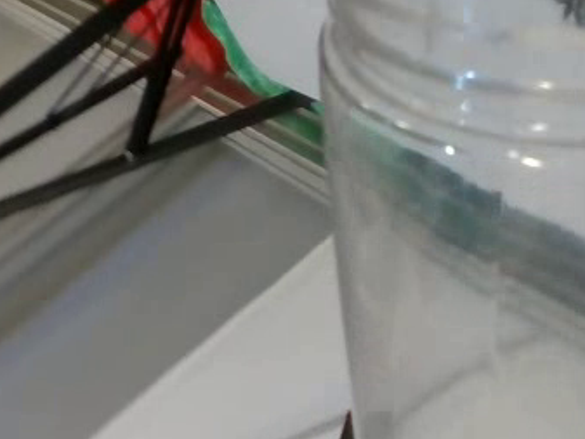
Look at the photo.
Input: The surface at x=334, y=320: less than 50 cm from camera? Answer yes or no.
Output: no
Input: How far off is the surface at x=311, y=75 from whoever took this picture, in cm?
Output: approximately 76.6 cm
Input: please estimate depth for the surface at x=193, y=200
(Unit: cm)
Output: approximately 113.7 cm
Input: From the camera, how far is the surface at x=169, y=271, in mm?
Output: approximately 1069 mm
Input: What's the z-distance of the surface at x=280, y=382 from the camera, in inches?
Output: approximately 34.5 in
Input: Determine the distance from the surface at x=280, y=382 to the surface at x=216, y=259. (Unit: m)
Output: approximately 0.206 m
